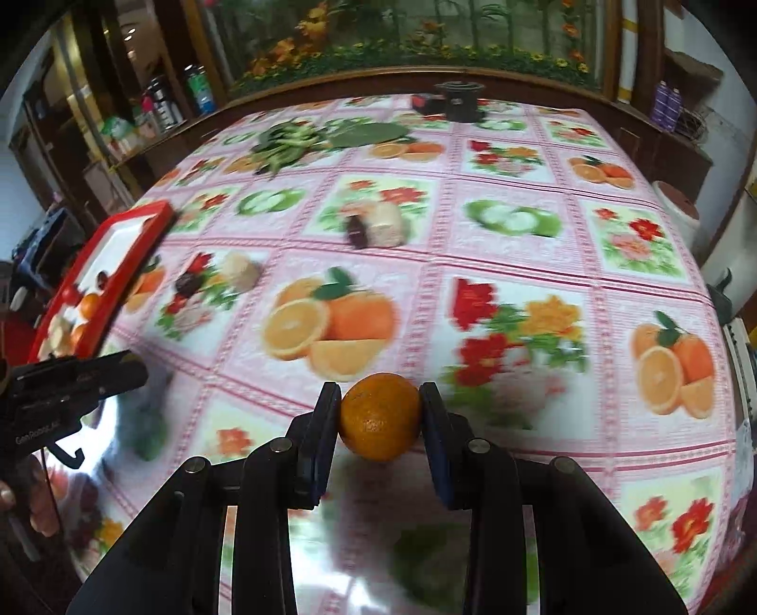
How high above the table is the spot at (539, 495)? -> roughly 6.7 cm
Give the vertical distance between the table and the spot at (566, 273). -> roughly 0.0 cm
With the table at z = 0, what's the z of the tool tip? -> roughly 1.9 cm
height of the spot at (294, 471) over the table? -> roughly 7.2 cm
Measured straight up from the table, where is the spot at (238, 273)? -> roughly 2.0 cm
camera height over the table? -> roughly 14.6 cm
